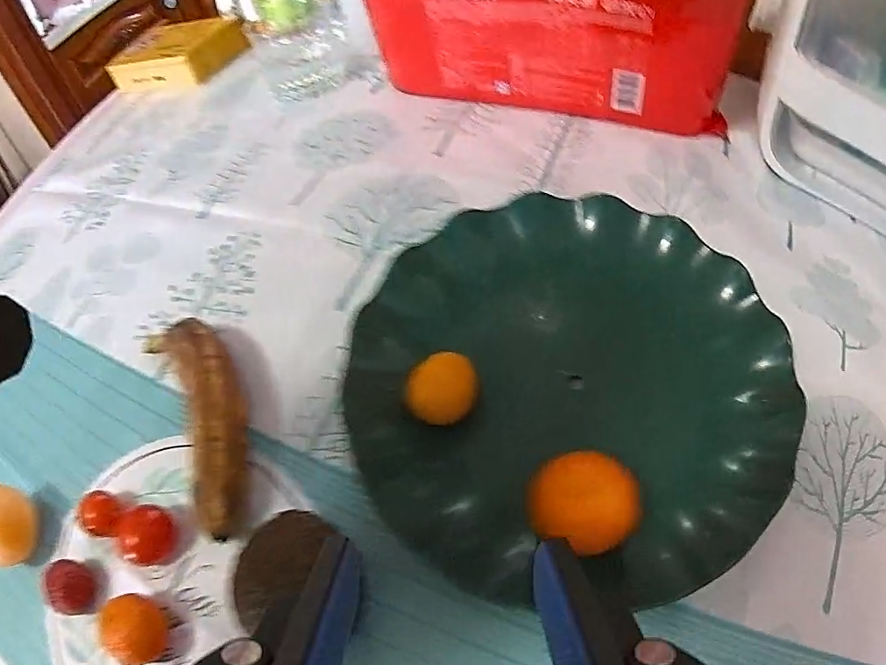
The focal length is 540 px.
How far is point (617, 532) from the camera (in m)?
0.215
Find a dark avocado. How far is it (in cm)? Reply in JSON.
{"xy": [277, 566], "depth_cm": 20.6}
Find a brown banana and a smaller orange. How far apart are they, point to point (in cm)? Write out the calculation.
Brown banana: at (210, 411), depth ≈ 26.3 cm
Smaller orange: at (441, 388), depth ≈ 25.7 cm
Offset in the image plane ≈ 12.2 cm
Depth offset = 26.3 − 25.7 = 0.6 cm
Distance = √(offset in the image plane² + depth offset²) = √(12.2² + 0.6²) = 12.2 cm
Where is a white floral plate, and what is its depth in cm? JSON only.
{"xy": [146, 461], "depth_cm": 29.3}
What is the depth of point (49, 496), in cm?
29.0
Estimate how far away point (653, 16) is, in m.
0.268
